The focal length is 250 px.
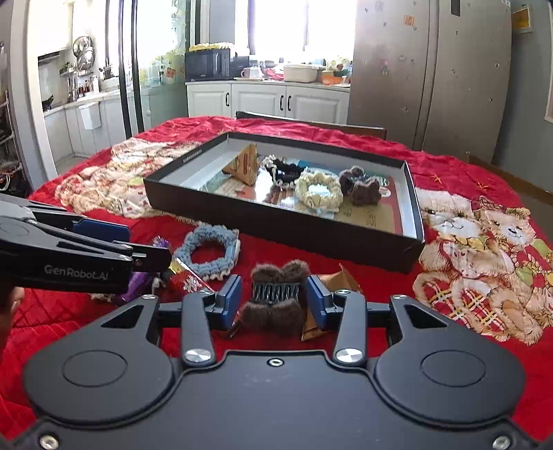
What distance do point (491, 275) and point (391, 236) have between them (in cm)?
15.4

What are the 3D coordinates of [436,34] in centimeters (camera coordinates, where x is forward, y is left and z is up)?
(85.6, -81.6, 92.7)

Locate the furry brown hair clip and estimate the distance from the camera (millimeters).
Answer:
[277, 305], 138 millimeters

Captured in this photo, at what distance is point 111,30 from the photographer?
225.8cm

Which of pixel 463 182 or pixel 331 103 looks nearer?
pixel 463 182

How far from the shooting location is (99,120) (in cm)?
220.6

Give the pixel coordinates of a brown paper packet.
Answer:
(340,282)

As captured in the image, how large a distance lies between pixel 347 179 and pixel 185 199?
19.8 cm

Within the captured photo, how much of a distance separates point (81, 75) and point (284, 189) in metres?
3.995

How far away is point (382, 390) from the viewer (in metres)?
0.042

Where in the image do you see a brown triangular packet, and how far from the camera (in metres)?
(244,166), 0.345 metres

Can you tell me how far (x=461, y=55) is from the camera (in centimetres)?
85.6

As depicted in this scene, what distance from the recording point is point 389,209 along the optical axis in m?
0.304

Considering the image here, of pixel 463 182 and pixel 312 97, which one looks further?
pixel 312 97

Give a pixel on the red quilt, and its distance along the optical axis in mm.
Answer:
(449, 166), 472 mm

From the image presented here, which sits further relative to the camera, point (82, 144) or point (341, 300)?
point (82, 144)

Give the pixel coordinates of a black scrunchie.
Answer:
(287, 171)

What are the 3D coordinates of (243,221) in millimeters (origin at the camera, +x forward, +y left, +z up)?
(260, 32, -4)

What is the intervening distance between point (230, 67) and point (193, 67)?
0.357 meters

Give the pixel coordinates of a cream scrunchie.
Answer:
(320, 192)

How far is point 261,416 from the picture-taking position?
0.124 feet

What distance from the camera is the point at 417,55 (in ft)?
3.165

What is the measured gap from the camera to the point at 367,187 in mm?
297
